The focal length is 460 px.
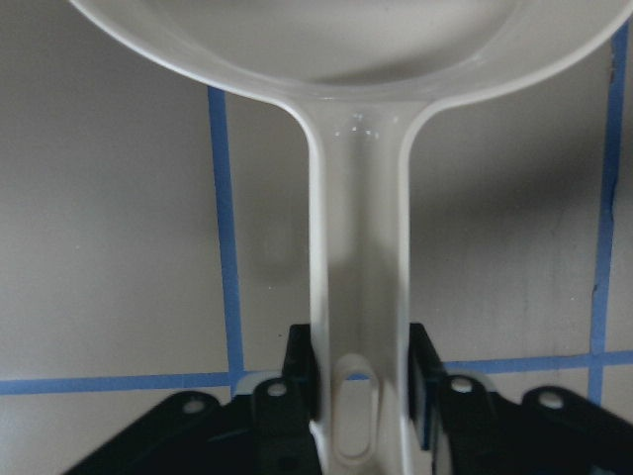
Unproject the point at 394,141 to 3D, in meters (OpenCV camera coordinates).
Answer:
(0.022, -0.030, 0.145)

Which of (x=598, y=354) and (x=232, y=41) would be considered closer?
(x=232, y=41)

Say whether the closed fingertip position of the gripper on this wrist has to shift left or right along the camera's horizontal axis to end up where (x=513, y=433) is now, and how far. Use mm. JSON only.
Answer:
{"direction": "right", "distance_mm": 27}

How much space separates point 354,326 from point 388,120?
67mm

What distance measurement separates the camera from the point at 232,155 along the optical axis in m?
0.274

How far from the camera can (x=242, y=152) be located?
27.4 cm

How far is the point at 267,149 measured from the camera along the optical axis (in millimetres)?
274

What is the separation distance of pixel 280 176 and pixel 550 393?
201mm

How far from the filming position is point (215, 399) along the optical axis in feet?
0.355

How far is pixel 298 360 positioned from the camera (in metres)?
0.129

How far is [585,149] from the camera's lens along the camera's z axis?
0.918 feet

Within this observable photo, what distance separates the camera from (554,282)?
0.967 feet

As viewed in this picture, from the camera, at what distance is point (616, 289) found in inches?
11.69

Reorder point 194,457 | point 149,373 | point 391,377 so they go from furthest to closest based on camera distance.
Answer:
point 149,373
point 391,377
point 194,457

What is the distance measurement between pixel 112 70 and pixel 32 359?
0.612ft

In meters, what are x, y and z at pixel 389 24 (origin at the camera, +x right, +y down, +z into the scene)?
(0.027, -0.088, 0.192)

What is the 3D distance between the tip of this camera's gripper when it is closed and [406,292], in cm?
3.2

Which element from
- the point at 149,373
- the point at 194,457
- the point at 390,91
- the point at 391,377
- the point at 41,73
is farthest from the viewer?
the point at 149,373

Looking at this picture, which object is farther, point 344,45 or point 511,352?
point 511,352

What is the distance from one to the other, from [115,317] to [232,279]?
78 millimetres

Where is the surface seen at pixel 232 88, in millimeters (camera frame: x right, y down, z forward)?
(-30, -49, 154)

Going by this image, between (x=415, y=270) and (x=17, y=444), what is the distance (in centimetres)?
28.4

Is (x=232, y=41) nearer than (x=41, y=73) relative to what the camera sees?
Yes

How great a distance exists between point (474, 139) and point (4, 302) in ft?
0.997

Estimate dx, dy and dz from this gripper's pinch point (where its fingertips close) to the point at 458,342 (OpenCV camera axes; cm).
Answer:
(7.6, 3.0, 14.1)

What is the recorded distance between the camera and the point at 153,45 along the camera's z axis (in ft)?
0.518

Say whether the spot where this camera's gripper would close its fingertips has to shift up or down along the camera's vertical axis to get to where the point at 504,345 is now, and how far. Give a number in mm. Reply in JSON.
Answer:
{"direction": "down", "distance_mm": 33}
